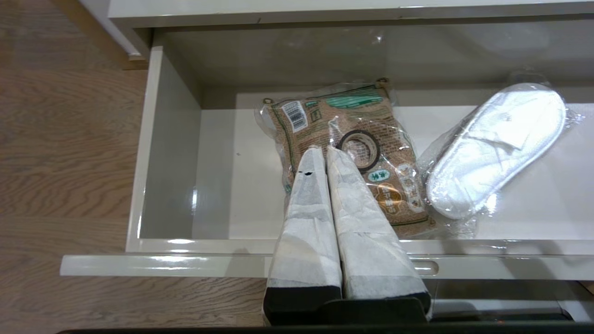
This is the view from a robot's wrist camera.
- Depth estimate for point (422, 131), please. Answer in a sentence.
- The depth is 549mm.
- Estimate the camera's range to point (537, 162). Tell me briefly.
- 517mm.
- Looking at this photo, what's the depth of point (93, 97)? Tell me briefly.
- Around 1124mm.
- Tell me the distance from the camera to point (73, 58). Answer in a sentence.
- I'd say 1181mm.
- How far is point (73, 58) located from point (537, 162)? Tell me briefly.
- About 1498mm apart.
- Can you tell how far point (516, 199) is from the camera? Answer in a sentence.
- It's about 505mm away.
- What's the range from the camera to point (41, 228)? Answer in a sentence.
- The camera is 1047mm from point (41, 228).
